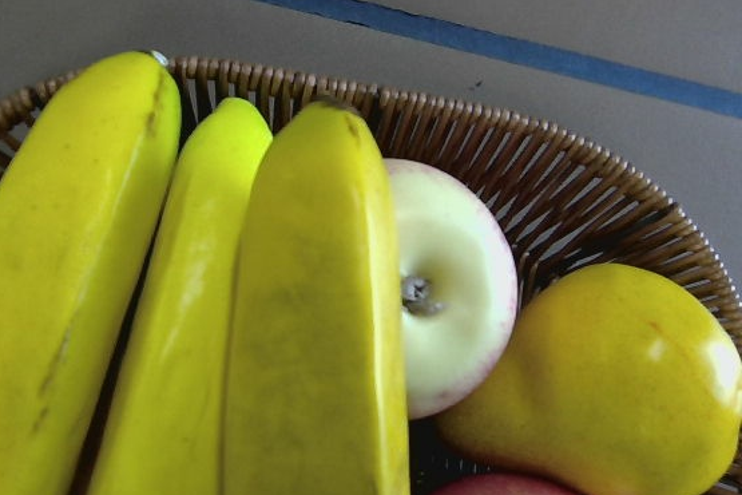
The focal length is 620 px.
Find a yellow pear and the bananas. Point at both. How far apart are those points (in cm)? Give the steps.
Yellow pear: at (595, 384), depth ≈ 17.5 cm
Bananas: at (302, 363), depth ≈ 12.8 cm
Offset in the image plane ≈ 8.3 cm
Depth offset = 17.5 - 12.8 = 4.7 cm
Distance = √(offset in the image plane² + depth offset²) = √(8.3² + 4.7²) = 9.5 cm
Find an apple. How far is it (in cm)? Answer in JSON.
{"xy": [455, 281], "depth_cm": 16.8}
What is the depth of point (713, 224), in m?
0.255
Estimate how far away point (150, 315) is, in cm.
15.1
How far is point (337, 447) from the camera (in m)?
0.125
